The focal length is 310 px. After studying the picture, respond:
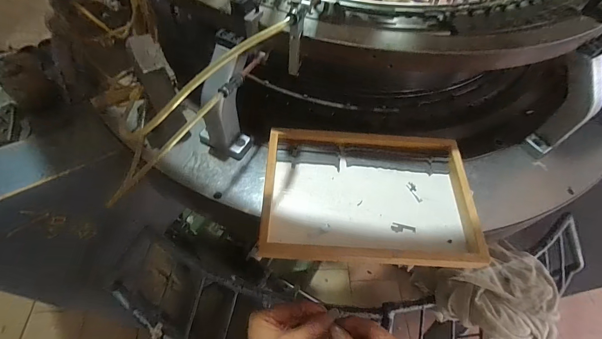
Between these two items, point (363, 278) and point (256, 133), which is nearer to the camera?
point (256, 133)

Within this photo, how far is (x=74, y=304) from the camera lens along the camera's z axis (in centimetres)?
147.3

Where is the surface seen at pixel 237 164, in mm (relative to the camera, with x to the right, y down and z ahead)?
(-100, -7, 487)

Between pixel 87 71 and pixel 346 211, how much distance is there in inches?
19.18

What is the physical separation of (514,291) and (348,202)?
35.3 cm

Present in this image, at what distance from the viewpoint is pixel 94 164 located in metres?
0.521

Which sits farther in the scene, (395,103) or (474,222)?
(395,103)

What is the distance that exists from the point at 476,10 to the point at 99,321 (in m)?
1.806

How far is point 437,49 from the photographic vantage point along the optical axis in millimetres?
373

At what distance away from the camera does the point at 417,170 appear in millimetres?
487

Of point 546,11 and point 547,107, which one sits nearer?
point 546,11

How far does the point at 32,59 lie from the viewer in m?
0.578

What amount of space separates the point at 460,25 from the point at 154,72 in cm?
40.7

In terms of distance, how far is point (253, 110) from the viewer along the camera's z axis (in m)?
0.574

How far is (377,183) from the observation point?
0.476 meters

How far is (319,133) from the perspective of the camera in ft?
1.655

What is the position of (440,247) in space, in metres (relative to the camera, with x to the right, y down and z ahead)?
(0.191, 0.107, 0.420)

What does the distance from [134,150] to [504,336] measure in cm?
67.6

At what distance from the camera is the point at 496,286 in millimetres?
532

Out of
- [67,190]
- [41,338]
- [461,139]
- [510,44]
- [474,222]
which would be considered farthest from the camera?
[41,338]

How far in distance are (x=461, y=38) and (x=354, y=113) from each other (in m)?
0.203

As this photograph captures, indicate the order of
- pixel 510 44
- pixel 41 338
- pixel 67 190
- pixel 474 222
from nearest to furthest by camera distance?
pixel 510 44 < pixel 474 222 < pixel 67 190 < pixel 41 338

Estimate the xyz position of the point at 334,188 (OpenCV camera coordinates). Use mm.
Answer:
(51, 29, 468)
